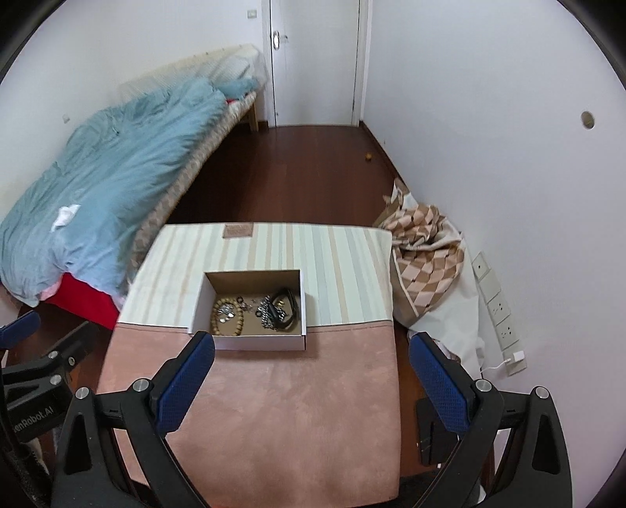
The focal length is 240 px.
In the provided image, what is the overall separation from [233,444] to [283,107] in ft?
8.32

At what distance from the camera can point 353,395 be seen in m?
0.34

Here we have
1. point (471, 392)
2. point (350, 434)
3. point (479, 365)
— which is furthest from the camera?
point (479, 365)

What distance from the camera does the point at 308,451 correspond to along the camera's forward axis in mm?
281

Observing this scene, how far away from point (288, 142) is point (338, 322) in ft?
6.24

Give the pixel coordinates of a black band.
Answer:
(290, 309)

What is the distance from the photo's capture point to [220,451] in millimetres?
270

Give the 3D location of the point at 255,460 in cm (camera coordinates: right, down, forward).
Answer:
(-8.4, 29.3, 26.7)

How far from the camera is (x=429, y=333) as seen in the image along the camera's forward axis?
68.9 centimetres

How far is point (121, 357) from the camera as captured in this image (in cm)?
34.7

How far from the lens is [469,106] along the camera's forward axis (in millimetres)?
604

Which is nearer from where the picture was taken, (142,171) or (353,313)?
(353,313)

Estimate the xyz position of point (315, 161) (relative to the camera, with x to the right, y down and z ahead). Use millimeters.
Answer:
(35, -762, 1658)

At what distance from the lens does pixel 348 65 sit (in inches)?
65.25

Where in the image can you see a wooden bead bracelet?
[229, 313]

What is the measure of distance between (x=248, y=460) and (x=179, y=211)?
55.32 inches

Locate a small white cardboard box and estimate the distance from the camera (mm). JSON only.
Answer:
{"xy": [258, 343], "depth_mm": 349}

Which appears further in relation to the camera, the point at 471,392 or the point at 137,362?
the point at 137,362

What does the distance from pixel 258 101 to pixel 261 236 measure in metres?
2.11

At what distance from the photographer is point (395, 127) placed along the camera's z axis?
138.0 centimetres
